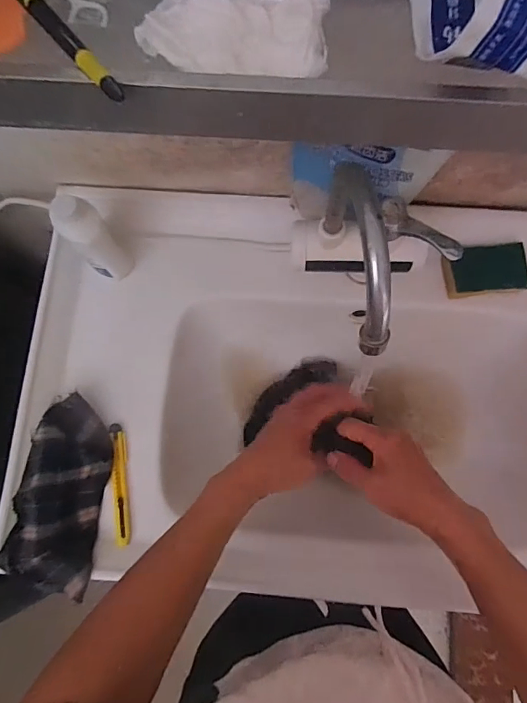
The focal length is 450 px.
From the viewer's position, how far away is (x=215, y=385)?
621mm

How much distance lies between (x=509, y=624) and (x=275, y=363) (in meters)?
0.415

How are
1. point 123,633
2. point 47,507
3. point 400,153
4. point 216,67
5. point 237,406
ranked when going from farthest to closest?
point 237,406 > point 47,507 > point 400,153 > point 123,633 > point 216,67

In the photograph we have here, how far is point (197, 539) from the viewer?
0.383 m

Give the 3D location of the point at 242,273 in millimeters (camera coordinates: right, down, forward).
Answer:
(-29, -109, 625)

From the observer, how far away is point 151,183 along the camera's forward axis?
1.858 ft

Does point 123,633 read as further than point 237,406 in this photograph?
No

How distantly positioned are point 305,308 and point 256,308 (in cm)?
7.4

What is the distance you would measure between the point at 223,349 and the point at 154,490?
0.205 m

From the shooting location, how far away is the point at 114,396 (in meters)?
0.561

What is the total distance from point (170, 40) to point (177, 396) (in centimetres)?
39.8

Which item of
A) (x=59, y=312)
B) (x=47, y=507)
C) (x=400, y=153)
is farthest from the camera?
(x=59, y=312)

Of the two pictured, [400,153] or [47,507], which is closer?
[400,153]

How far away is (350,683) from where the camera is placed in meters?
0.312

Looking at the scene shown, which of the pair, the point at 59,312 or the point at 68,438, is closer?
the point at 68,438

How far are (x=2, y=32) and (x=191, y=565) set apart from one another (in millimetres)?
391

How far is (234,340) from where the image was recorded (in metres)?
0.632

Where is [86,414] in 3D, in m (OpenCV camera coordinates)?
(-0.212, 0.076, 0.544)

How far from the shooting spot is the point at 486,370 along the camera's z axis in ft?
1.945

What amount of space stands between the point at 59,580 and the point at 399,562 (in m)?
0.371

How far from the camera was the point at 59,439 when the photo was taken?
0.530 metres

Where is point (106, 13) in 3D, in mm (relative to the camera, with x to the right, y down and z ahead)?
(-97, -210, 280)

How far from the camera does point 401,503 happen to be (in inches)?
15.59
